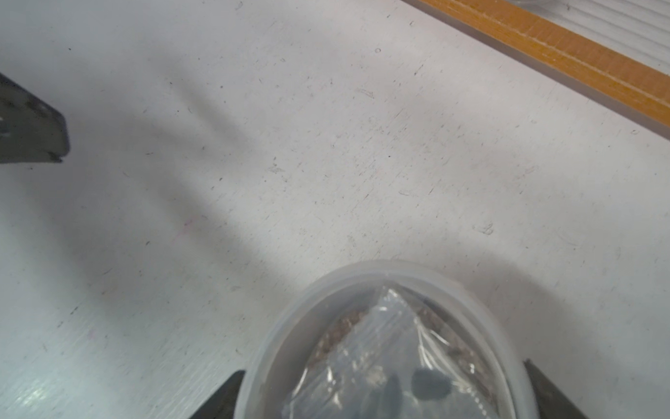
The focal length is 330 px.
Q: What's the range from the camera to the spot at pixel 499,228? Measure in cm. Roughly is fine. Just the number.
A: 15
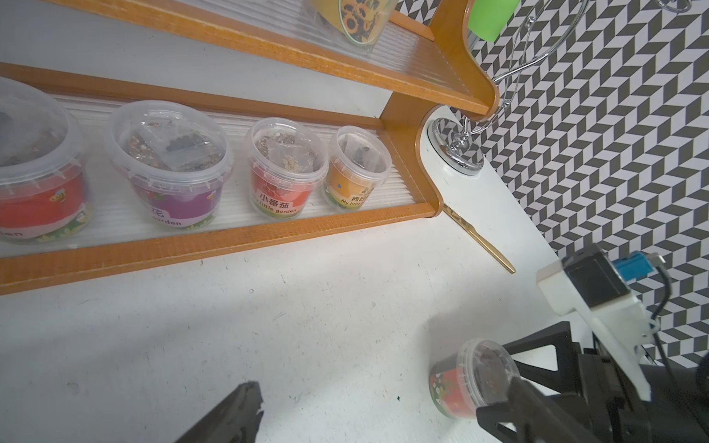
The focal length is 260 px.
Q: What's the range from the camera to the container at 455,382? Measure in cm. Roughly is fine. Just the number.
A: 22
